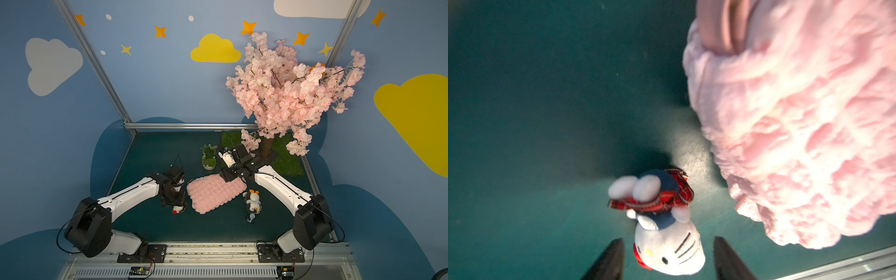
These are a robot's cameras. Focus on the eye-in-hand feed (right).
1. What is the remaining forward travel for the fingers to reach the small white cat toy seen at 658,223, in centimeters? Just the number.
1.1
